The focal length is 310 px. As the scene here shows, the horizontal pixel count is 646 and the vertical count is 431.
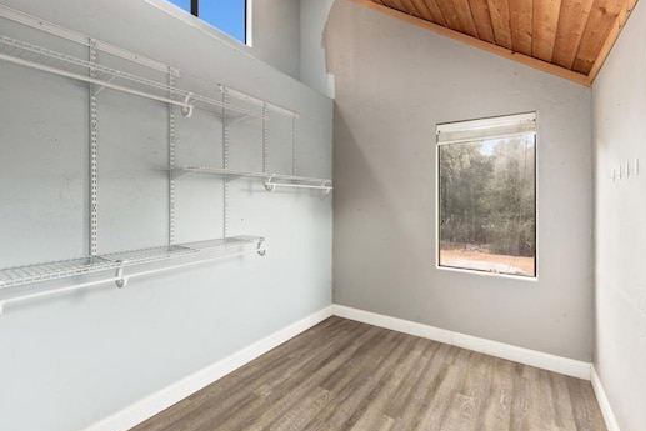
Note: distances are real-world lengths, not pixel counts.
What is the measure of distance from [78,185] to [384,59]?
2838 millimetres

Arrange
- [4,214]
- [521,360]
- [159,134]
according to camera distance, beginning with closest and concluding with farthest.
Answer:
[4,214] < [159,134] < [521,360]

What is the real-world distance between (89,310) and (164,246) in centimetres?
49

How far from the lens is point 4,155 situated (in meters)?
1.53

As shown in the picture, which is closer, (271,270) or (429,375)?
(429,375)

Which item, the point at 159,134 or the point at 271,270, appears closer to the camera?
the point at 159,134

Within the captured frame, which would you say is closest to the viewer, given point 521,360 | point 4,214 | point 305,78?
point 4,214

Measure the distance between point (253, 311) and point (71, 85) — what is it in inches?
76.4

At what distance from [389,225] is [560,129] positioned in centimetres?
171

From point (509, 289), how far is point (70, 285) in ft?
9.91

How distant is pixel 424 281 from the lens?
3048 mm

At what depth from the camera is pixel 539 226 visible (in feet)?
7.99

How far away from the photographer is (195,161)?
2282 mm

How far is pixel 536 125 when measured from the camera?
94.5 inches

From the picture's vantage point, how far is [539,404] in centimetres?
201

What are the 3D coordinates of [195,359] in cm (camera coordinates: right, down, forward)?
(-88, 100, 233)

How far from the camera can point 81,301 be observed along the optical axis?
179 centimetres

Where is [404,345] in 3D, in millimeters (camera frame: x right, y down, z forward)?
(778, 1207, 2907)

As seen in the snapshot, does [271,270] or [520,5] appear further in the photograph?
[271,270]

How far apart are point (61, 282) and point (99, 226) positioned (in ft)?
1.03

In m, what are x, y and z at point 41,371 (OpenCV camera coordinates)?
(-1.34, 0.75, 1.67)

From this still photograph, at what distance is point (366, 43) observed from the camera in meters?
3.30

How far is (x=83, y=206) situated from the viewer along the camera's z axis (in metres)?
1.77
